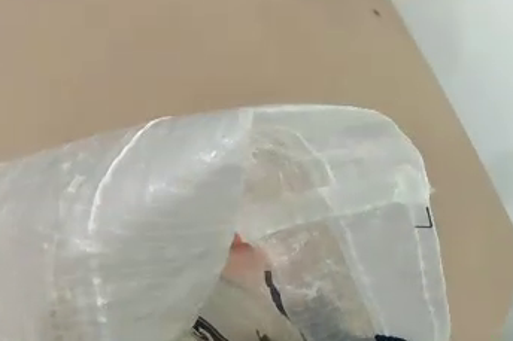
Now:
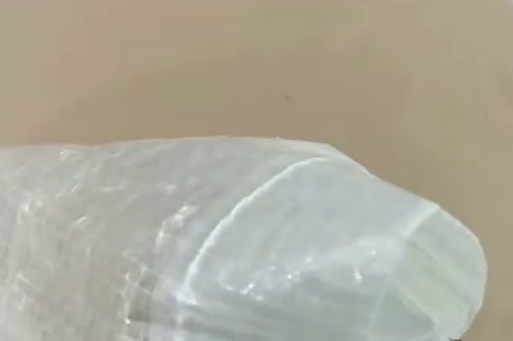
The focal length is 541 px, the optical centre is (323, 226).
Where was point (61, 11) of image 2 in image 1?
[21, 74]
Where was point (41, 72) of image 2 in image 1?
[2, 128]
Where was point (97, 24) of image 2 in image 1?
[52, 87]
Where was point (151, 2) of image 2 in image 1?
[100, 69]
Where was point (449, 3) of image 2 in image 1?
[372, 73]
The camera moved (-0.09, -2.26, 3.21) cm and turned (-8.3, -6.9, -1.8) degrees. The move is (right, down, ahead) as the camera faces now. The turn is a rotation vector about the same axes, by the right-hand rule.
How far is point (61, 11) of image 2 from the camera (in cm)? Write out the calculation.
In image 1: (21, 74)
Lens distortion: too large to triangulate
Estimated depth: about 28.9 cm
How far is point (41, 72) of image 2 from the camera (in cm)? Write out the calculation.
In image 1: (2, 128)
Lens distortion: too large to triangulate
Estimated depth: about 27.8 cm
